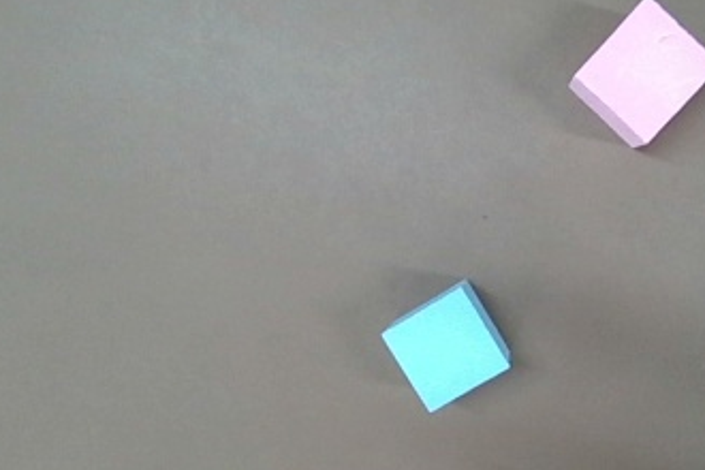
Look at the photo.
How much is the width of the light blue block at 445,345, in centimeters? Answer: approximately 6.5 centimeters
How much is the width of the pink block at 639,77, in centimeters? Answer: approximately 6.6 centimeters
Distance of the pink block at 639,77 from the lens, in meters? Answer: approximately 0.492 meters
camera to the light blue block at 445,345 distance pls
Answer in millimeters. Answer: approximately 525 millimeters
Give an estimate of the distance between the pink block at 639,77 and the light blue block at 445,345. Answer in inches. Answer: approximately 7.9 inches
